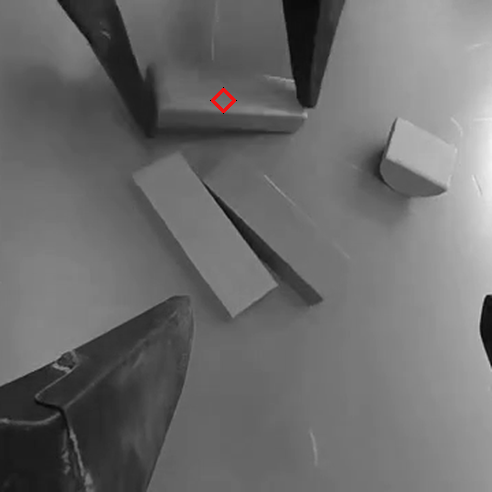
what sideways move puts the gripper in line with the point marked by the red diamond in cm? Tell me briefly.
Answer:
Something like 5.0 cm to the left.
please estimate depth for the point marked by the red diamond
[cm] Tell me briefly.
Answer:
21.1 cm from the camera.
